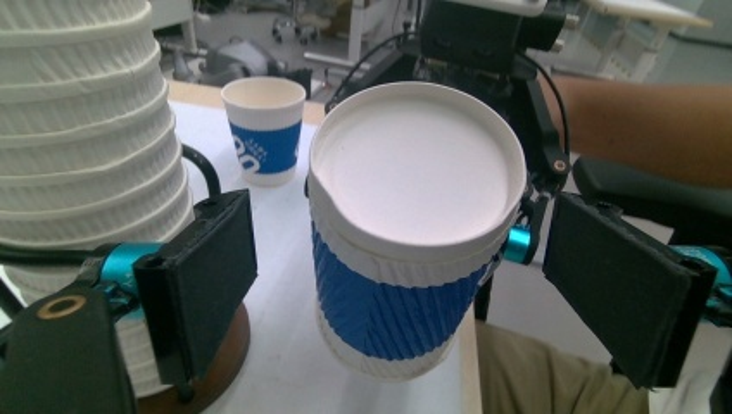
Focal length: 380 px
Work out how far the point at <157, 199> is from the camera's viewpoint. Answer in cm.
15.4
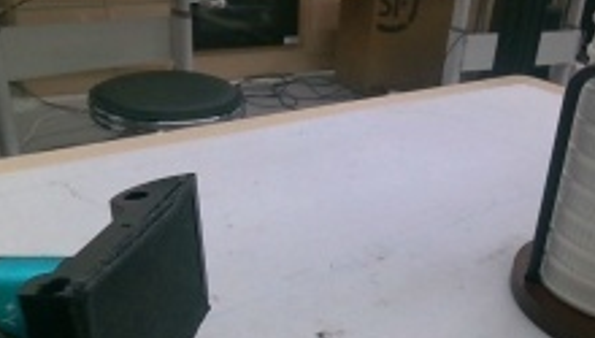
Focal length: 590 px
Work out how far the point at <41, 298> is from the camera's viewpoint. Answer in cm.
6.9
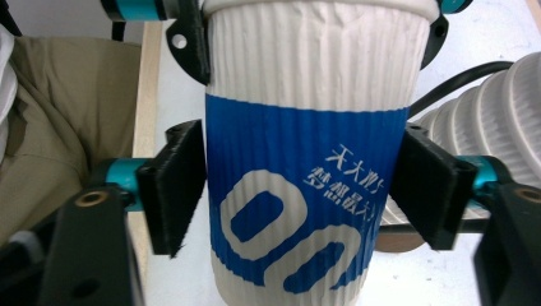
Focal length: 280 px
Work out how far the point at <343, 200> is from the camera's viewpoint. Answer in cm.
7.7
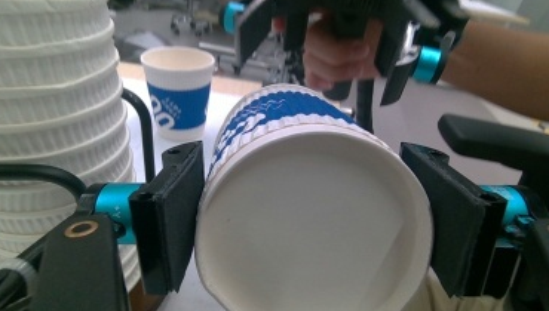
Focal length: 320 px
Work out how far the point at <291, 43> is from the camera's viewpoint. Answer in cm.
21.8
